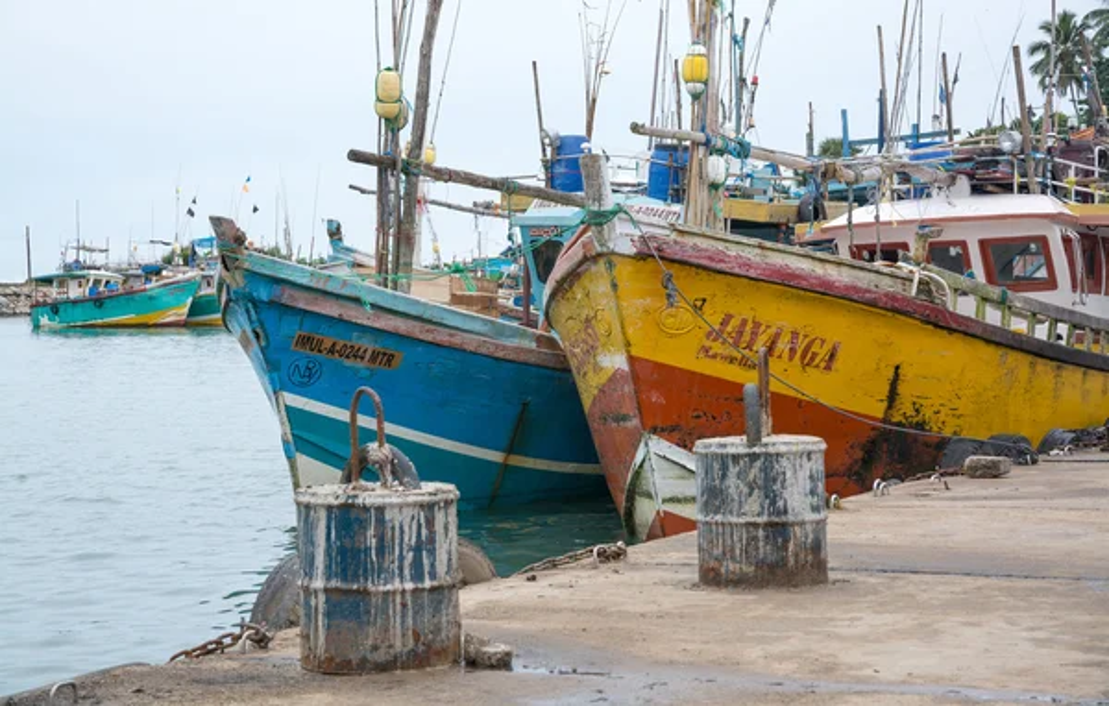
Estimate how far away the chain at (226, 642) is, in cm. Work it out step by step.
Endpoints: (172, 655), (272, 640)
Real span: about 34.4 cm
Span in the image = sqrt((272 - 172)^2 + (655 - 640)^2) = 101 px
Focal length: about 1530 px
Depth = focal length * real span / span in the image = 1530 * 34.4 / 101 = 521.1 cm
